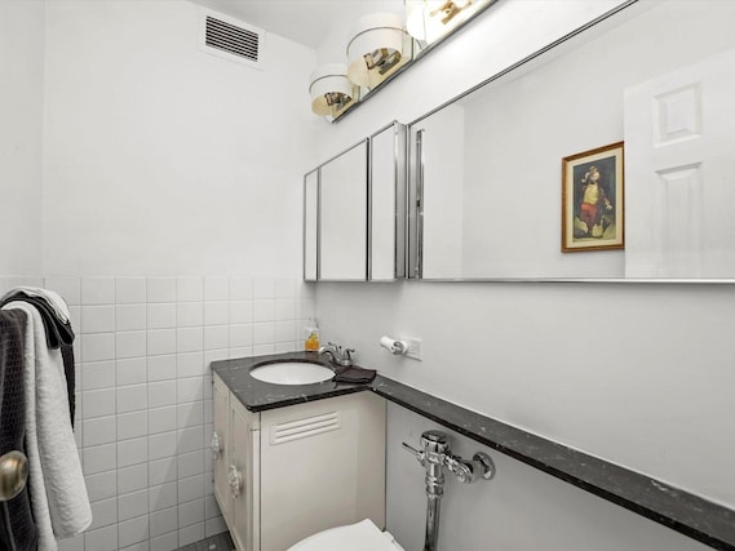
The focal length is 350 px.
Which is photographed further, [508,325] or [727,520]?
[508,325]

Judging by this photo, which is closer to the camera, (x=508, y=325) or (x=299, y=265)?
(x=508, y=325)

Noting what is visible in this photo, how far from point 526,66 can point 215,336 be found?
1.67 meters

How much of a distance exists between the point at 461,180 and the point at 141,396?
1637 millimetres

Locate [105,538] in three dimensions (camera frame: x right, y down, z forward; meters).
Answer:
(-1.12, 1.13, 1.46)

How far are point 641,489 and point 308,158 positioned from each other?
194 centimetres

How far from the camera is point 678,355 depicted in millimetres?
707

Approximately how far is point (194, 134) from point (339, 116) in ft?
2.37

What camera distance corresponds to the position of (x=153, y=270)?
5.22ft

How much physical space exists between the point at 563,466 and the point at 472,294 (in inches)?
19.8

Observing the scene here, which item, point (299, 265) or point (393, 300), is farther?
point (299, 265)

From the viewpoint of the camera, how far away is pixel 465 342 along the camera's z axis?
1128mm

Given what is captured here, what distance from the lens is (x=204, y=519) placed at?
1670 mm

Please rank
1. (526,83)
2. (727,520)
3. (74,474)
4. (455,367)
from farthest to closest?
(455,367), (526,83), (74,474), (727,520)

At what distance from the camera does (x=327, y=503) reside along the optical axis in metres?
1.29

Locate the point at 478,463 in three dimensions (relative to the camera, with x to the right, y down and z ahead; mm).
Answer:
(333, 567, 1053)

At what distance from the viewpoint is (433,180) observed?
1.26 metres

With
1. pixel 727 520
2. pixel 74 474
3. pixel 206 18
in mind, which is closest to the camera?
pixel 727 520

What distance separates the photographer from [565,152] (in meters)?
0.89

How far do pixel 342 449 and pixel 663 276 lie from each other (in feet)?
3.74

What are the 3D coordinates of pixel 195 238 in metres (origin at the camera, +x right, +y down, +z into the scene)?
(-0.85, -0.19, 1.69)

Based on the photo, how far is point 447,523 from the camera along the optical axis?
1.19 m

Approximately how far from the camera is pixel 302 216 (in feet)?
6.59
